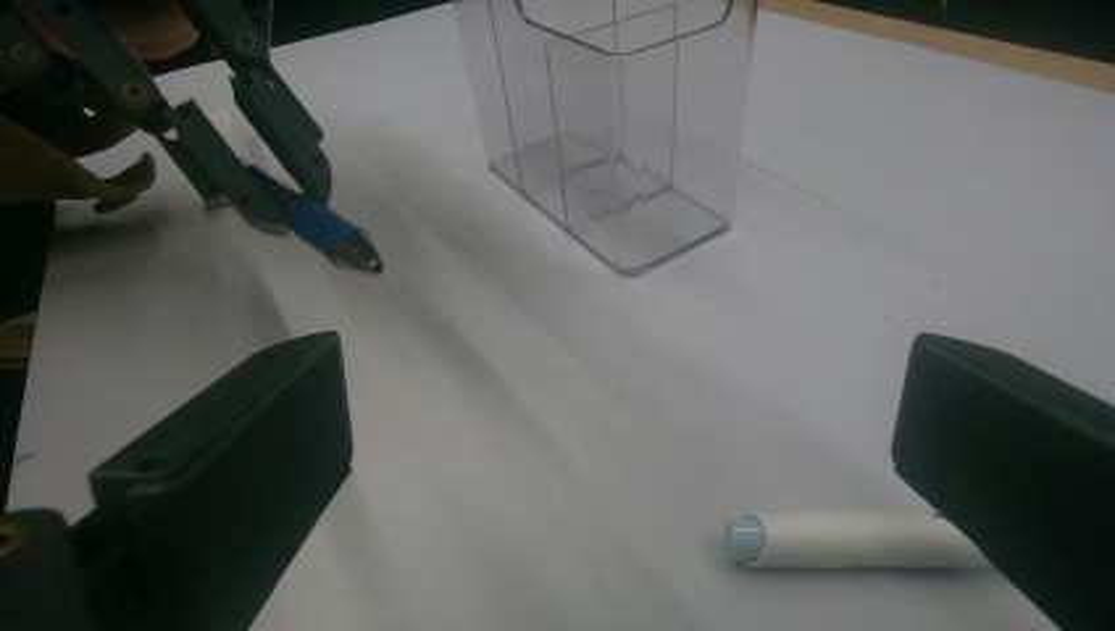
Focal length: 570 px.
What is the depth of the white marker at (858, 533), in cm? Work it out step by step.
True size ~ 1.3 cm
Endpoints: (858, 514), (858, 569)
Apparent size = 569 - 514 = 55 px
Distance from the camera = focal length * true size / apparent size = 570 * 1.3 / 55 = 13.5 cm
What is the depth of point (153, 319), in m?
0.240
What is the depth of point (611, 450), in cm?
17.1
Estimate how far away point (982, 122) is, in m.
0.291
